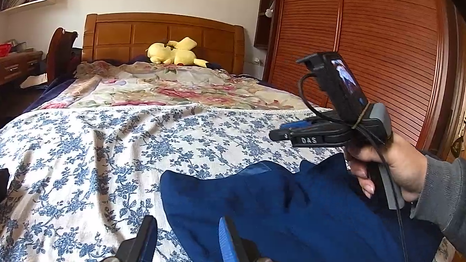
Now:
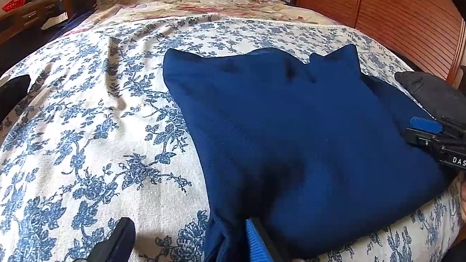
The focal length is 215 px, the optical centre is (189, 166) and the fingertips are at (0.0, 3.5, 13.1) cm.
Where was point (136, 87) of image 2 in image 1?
[134, 220]
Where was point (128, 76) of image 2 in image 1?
[122, 199]
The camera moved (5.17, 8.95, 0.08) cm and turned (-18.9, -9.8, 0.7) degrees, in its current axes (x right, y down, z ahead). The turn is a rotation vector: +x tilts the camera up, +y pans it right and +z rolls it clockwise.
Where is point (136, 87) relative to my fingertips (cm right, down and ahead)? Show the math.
Same point in image 1: (134, 220)
Lens distortion: too large to triangulate
Depth ≈ 28.6 cm
Right of the camera ≈ -7.6 cm
Down from the camera ≈ -11.2 cm
From the fingertips = (right, down, depth) − fingertips = (-7.6, -11.2, 28.6) − (0.0, 3.5, 13.1) = (-7.6, -14.7, 15.5) cm
Is that point where the fingertips would close? no
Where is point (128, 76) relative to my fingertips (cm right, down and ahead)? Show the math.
Same point in image 1: (122, 199)
Lens distortion: too large to triangulate
Depth ≈ 30.8 cm
Right of the camera ≈ -9.7 cm
Down from the camera ≈ -14.1 cm
From the fingertips = (right, down, depth) − fingertips = (-9.7, -14.1, 30.8) − (0.0, 3.5, 13.1) = (-9.7, -17.6, 17.7) cm
Is that point where the fingertips would close? no
